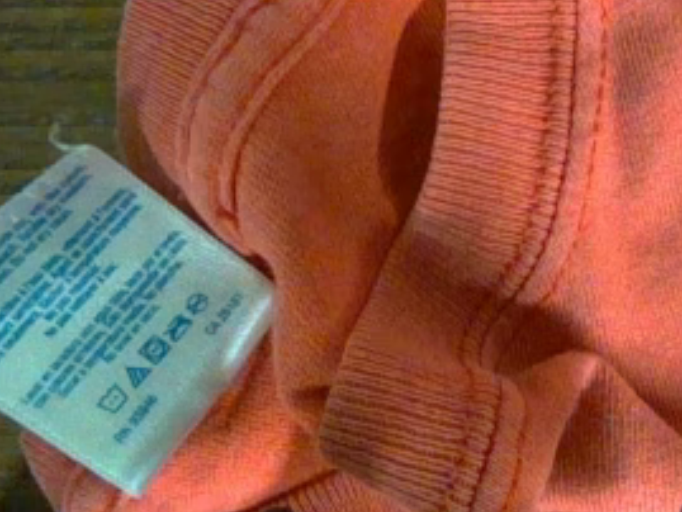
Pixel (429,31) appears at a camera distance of 11.0 cm.
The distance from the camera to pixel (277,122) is 11.0 cm.
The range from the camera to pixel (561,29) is 10.2 cm.
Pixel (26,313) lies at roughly 10.8 cm from the camera.
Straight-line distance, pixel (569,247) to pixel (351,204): 3.0 cm.
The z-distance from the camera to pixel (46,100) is 13.2 cm.
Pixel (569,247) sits 10.8 cm from the camera.
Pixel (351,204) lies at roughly 11.1 cm from the camera.
